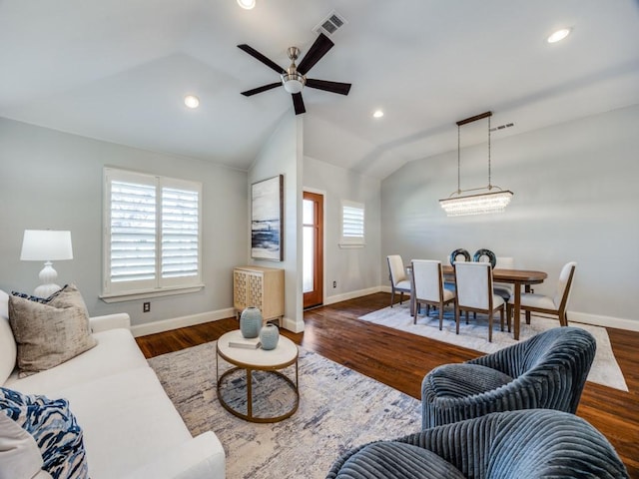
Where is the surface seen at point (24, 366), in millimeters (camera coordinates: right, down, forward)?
(-1746, 754, 1531)

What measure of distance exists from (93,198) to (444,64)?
14.1ft

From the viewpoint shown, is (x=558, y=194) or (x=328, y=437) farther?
(x=558, y=194)

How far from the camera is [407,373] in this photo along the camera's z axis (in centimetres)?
248

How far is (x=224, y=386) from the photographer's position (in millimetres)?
2219

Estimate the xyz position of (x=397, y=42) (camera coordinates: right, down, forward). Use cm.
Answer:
(77, -194, 254)

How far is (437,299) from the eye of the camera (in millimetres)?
3744

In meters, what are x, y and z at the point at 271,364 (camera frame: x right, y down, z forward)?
(-0.32, 0.84, 1.73)

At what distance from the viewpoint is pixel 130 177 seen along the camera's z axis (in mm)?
3248

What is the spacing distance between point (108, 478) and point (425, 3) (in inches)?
134

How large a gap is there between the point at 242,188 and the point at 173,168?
3.41 ft

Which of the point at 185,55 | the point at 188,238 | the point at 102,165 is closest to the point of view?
the point at 185,55

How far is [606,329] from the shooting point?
11.8ft

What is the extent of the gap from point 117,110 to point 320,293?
402cm

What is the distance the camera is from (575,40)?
248 centimetres

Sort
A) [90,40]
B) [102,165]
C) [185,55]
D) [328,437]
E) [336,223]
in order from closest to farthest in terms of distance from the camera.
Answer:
[328,437] → [90,40] → [185,55] → [102,165] → [336,223]

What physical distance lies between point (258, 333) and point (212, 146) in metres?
2.82

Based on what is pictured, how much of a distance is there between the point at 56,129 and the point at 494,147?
6407mm

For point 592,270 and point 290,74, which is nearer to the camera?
point 290,74

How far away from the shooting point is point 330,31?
2.35m

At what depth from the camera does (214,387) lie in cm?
220

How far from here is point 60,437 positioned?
0.73 metres

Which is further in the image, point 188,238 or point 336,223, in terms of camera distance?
point 336,223
